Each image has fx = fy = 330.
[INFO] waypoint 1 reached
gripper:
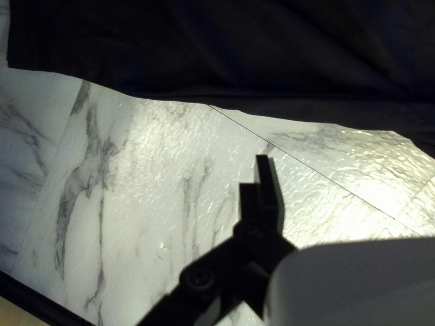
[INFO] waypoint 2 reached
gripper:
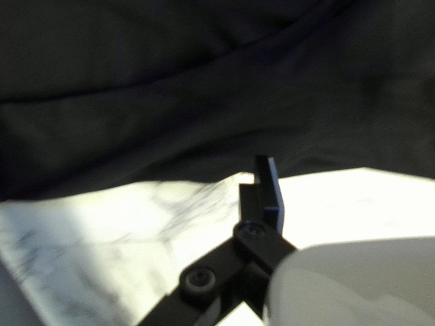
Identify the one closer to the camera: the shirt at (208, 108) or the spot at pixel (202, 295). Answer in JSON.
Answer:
{"estimate": "spot at pixel (202, 295)"}
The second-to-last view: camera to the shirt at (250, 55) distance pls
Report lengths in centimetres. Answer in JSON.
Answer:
{"estimate_cm": 26.7}
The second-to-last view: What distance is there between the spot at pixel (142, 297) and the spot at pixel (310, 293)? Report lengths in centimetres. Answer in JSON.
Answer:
{"estimate_cm": 34.7}
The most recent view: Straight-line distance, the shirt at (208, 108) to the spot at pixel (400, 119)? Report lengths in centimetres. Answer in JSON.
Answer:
{"estimate_cm": 14.5}
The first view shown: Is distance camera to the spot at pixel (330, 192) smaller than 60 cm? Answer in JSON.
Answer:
{"estimate": true}
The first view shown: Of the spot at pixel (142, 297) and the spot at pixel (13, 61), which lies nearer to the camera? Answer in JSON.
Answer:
{"estimate": "spot at pixel (13, 61)"}
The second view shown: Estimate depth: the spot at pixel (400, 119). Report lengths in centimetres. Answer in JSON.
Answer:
{"estimate_cm": 22.1}
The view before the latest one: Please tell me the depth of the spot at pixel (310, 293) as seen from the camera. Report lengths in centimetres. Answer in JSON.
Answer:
{"estimate_cm": 6.6}
